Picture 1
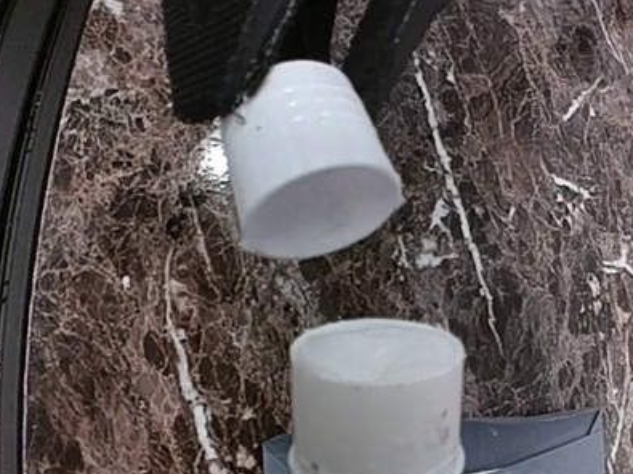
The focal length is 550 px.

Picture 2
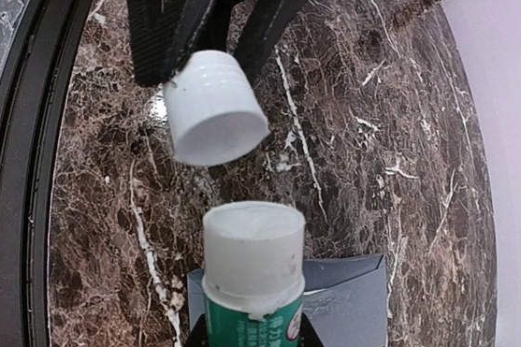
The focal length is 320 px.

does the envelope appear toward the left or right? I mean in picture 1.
right
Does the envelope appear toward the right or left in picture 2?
right
